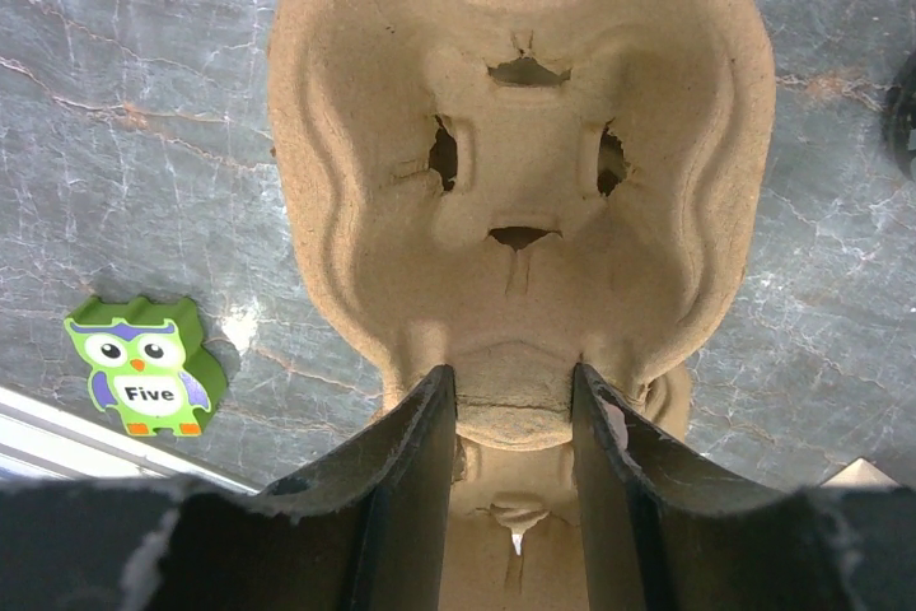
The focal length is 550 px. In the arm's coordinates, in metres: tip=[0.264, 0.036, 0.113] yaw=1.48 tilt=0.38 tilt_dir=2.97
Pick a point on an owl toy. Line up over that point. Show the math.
Owl toy: at (157, 378)
Where the gripper would land: (512, 375)
Error right in the image ≈ -0.162 m
Error up in the image ≈ -0.060 m
Image right, in the arm's axes = (cos(yaw), sin(yaw)) = (cos(1.48), sin(1.48)) = (0.091, 0.996)
Image up, in the arm's axes = (-sin(yaw), cos(yaw)) = (-0.996, 0.091)
Move = error right * image right + error up * image up = -0.162 * (0.091, 0.996) + (-0.060) * (-0.996, 0.091) = (0.045, -0.167) m
Target = tip + move = (0.264, 0.036) + (0.045, -0.167) = (0.309, -0.131) m
Length of the move = sqrt(0.045^2 + (-0.167)^2) = 0.173 m
Lined up to begin with (within 0.02 m)? 0.173 >= 0.02, so no
